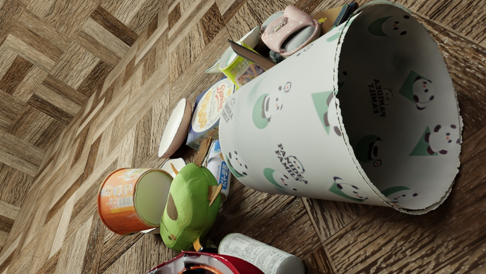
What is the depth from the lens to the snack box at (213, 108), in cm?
92.1
